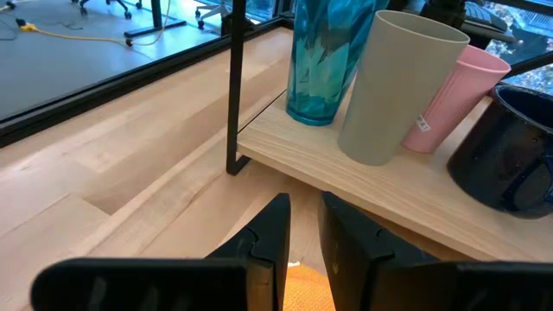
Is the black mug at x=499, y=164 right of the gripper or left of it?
right
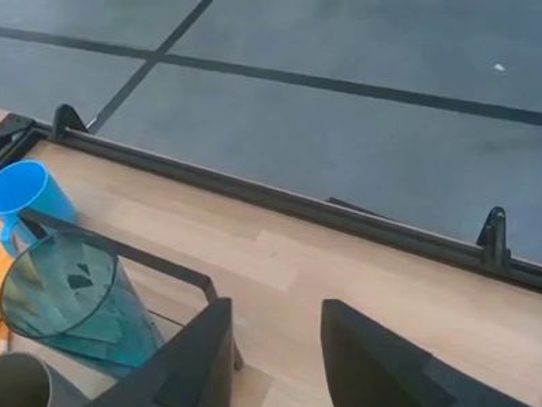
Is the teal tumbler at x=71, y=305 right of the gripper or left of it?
left
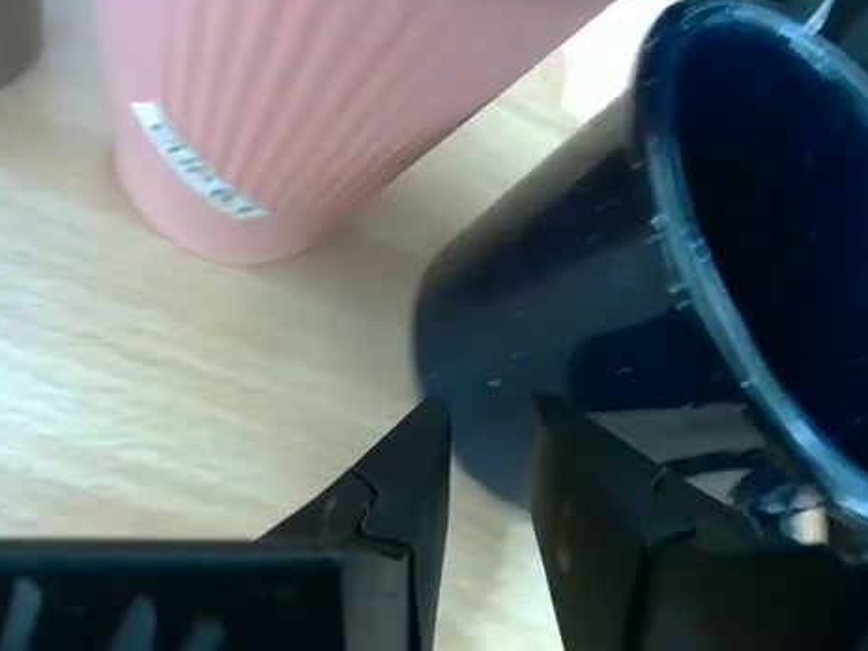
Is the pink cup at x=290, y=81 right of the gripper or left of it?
left
